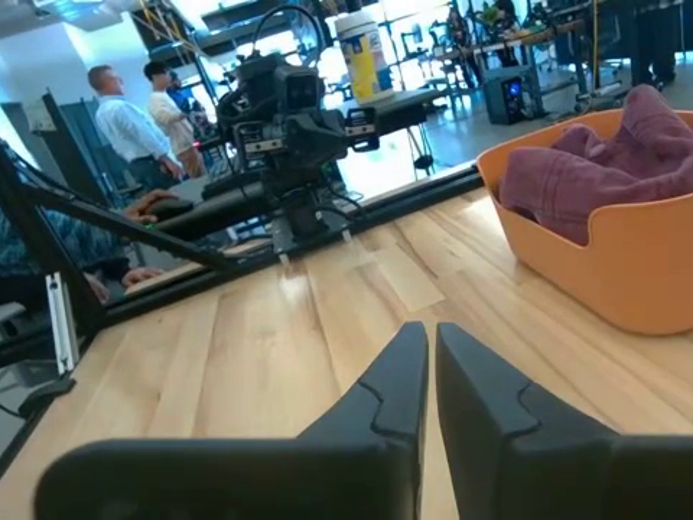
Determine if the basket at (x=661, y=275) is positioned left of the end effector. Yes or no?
No.

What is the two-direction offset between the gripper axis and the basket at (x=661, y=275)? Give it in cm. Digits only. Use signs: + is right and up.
[18.7, -7.1]

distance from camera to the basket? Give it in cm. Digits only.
33.8

